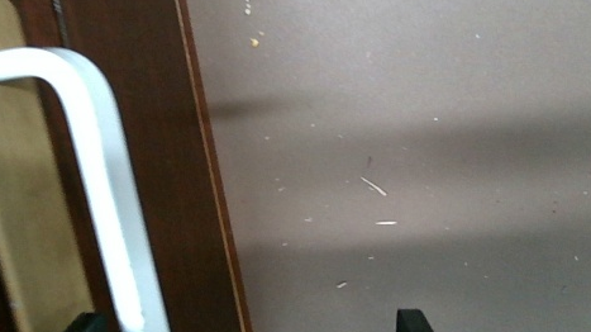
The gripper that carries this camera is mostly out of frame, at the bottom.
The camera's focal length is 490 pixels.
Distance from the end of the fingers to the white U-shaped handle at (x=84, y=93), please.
roughly 3.7 inches
